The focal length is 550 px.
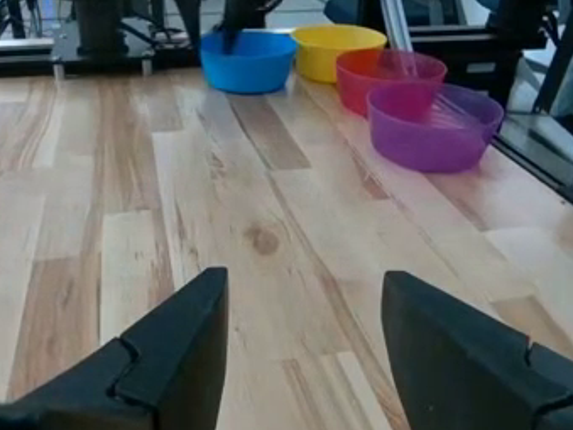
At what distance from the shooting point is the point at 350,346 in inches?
11.92

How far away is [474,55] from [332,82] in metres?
0.200

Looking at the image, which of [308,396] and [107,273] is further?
[107,273]

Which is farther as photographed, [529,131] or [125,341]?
[529,131]

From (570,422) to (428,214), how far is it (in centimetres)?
37.7

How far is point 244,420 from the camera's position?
259 millimetres

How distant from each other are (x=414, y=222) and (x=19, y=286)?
0.906 ft

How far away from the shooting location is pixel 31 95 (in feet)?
2.043

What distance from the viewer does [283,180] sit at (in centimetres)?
46.1

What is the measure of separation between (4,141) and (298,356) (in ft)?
1.245

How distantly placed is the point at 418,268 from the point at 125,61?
1.607ft

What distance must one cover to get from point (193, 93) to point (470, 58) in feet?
1.204

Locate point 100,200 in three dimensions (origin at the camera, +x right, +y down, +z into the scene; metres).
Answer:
(-0.146, -0.011, 0.423)

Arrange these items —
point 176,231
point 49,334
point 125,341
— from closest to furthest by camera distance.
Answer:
point 125,341, point 49,334, point 176,231

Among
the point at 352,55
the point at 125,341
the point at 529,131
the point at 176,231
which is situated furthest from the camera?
the point at 352,55

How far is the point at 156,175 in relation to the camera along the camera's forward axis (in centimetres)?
46.3

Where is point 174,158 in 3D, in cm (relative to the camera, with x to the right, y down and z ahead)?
(-10.2, -5.1, 49.3)

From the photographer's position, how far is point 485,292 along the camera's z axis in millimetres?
348

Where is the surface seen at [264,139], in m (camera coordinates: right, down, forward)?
(-0.022, -0.073, 0.532)

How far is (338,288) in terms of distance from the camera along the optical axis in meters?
0.345

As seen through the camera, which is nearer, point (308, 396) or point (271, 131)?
point (308, 396)

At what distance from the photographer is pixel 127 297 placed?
0.329m

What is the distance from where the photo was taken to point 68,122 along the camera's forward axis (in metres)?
0.555
